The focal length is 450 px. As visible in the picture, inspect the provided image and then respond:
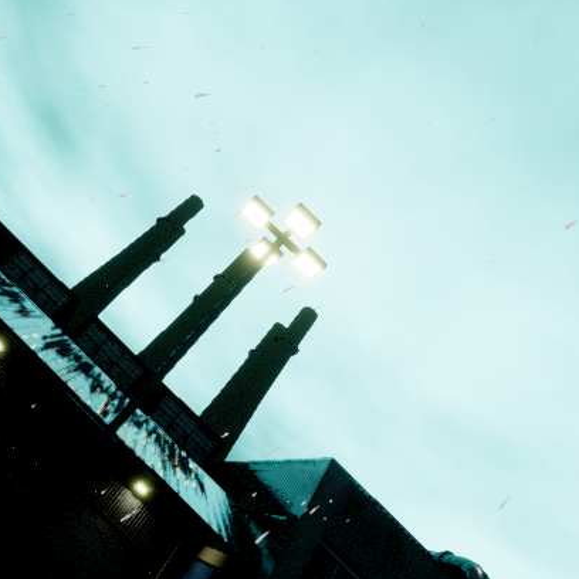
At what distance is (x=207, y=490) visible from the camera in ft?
69.1

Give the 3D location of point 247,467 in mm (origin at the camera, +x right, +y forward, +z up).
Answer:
(-2435, 25095, -9316)

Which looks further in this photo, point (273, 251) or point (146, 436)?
point (146, 436)

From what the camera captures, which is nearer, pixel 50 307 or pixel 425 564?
pixel 425 564

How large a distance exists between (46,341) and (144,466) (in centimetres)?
660

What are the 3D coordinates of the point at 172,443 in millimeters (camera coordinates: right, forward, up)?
(-5897, 22597, -7459)

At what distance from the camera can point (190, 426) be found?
26.8 metres

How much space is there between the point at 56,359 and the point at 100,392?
2.54 meters

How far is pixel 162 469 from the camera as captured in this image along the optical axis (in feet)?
58.0

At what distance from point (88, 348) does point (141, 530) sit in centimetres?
973

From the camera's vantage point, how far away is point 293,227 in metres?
10.6

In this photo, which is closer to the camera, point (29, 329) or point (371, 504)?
point (29, 329)

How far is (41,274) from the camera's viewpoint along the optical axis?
2504 cm

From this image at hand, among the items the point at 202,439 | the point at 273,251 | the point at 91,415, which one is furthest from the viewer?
the point at 202,439

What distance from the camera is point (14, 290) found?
2049 centimetres

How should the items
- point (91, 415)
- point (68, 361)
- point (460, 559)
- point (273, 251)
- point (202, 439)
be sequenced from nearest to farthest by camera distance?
1. point (273, 251)
2. point (91, 415)
3. point (68, 361)
4. point (460, 559)
5. point (202, 439)

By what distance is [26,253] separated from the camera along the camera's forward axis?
24.8 meters

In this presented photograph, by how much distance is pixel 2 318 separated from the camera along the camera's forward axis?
1554cm

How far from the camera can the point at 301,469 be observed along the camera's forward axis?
20526 mm

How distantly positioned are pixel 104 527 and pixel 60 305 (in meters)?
11.6

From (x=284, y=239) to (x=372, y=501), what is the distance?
505 inches

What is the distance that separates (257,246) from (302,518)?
10.9 m

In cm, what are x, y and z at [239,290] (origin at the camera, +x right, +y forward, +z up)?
(-117, 999, 1)
